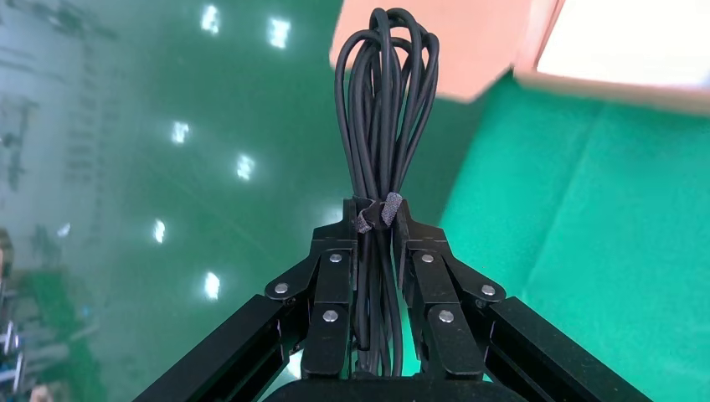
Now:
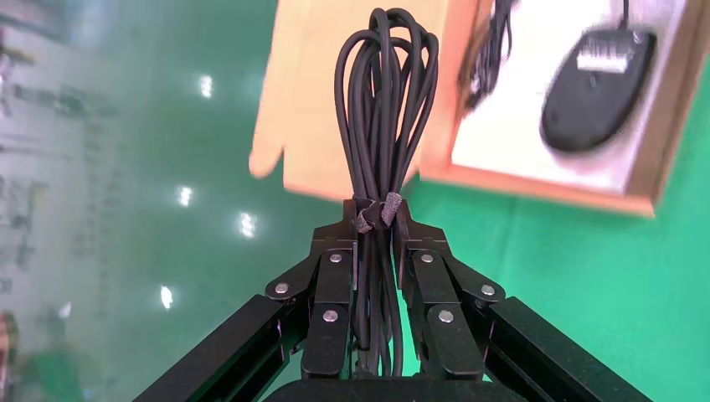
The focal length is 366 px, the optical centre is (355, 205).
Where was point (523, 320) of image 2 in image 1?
on the gripper
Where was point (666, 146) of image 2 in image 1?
out of view
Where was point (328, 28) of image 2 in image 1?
out of view
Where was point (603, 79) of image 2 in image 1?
out of view
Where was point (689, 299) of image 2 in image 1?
out of view
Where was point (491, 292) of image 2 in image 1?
on the gripper
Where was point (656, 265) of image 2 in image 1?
out of view
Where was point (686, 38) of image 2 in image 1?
out of view
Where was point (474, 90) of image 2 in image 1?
out of view
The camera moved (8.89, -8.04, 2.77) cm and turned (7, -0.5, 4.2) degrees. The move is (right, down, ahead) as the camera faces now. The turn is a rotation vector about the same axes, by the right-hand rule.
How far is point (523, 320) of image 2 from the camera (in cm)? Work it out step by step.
Same point in image 1: it moves with the camera, so can't triangulate
Estimated depth ≈ 9.7 cm
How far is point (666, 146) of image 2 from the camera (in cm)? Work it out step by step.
Same point in image 1: out of view, so can't triangulate
Estimated depth ≈ 27.5 cm
